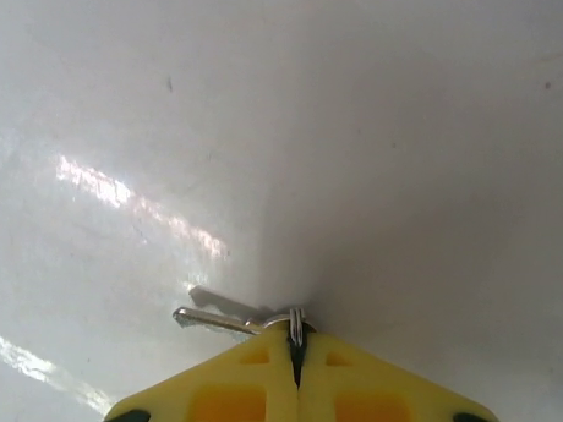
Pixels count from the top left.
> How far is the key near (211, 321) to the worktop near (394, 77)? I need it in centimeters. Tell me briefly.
Around 6.1cm, point to point.
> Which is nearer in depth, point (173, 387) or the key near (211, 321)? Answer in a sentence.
The nearer one is point (173, 387).
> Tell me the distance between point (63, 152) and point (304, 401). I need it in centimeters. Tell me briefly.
roughly 6.6cm
